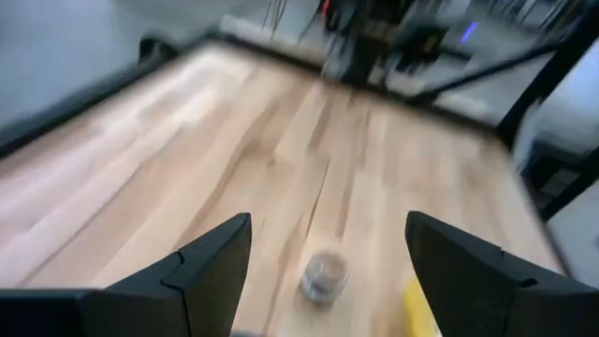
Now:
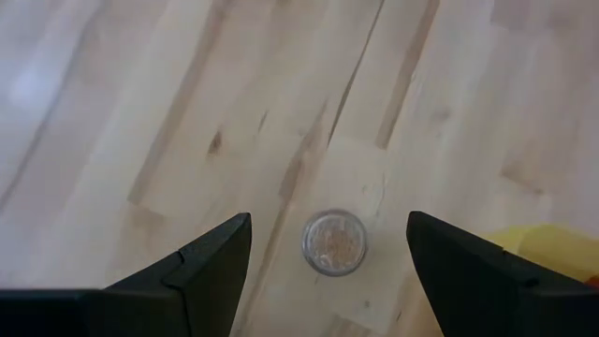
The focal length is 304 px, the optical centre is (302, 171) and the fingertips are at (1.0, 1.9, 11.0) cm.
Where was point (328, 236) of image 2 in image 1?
[328, 265]
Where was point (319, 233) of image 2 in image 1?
[321, 264]
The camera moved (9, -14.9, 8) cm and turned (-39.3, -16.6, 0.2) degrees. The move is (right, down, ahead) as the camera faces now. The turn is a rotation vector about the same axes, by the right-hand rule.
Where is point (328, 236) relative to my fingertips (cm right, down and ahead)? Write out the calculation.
Same point in image 1: (328, 265)
Lens distortion: small
With the camera's turn undone = (328, 265) rotated by (39.3, 16.6, -0.2) degrees = (428, 44)
Shift in y = 44 - 236 = -192 px
Pixels from centre = 44 - 171 = -127 px
Depth = (focal length · move down - pixels from centre · move ahead) / shift = (304 · (-14.9) - (-127) · 8) / (-192) = (-4529.6 - (-1016)) / (-192) = -3513.6 / (-192) = 18.3 cm
Right of the camera = (x - centre x) · depth / focal length = (328 - 302) · 18.3 / 304 = 1.6 cm
Down from the camera = (y - centre y) · depth / focal length = (236 - 171) · 18.3 / 304 = 3.9 cm
From the fingertips = (right, down, depth) - fingertips = (1.6, 3.9, 18.3) - (1.0, 1.9, 11.0) = (0.6, 2.0, 7.3) cm
Is that point where the fingertips would close? no
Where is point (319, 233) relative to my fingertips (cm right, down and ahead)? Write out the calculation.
Same point in image 1: (321, 264)
Lens distortion: small
With the camera's turn undone = (321, 264) rotated by (39.3, 16.6, -0.2) degrees = (420, 43)
Shift in y = 43 - 233 = -190 px
Pixels from centre = 43 - 171 = -128 px
Depth = (focal length · move down - pixels from centre · move ahead) / shift = (304 · (-14.9) - (-128) · 8) / (-190) = (-4529.6 - (-1024)) / (-190) = -3505.6 / (-190) = 18.5 cm
Right of the camera = (x - centre x) · depth / focal length = (319 - 302) · 18.5 / 304 = 1.0 cm
Down from the camera = (y - centre y) · depth / focal length = (233 - 171) · 18.5 / 304 = 3.8 cm
From the fingertips = (right, down, depth) - fingertips = (1.0, 3.8, 18.5) - (1.0, 1.9, 11.0) = (0.0, 1.9, 7.5) cm
Is that point where the fingertips would close? no
